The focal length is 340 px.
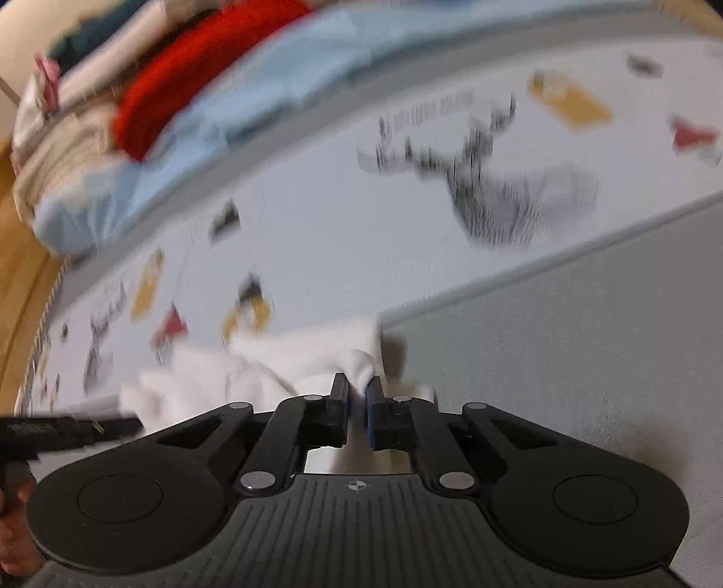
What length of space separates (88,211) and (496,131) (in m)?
0.948

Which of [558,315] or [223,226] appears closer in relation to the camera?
[558,315]

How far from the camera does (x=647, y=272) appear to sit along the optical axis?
0.161m

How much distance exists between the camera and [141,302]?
43.7 centimetres

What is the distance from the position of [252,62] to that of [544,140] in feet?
1.815

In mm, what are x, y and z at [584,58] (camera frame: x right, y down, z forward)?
(299, -326, 284)

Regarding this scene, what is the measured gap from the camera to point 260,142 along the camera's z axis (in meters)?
0.515

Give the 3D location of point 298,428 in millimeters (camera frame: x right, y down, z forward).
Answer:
(-15, 31, 80)

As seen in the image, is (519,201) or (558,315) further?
(519,201)

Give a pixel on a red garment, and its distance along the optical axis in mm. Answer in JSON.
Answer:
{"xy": [190, 86], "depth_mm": 543}

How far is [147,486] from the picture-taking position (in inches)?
1.88

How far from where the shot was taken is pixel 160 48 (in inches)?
20.78

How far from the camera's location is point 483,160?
0.894 feet

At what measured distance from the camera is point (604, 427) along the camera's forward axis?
0.453 feet

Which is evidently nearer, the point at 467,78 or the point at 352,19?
the point at 467,78

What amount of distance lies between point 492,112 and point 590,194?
156mm

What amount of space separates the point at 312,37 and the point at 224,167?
0.289m

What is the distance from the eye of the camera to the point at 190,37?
19.74 inches
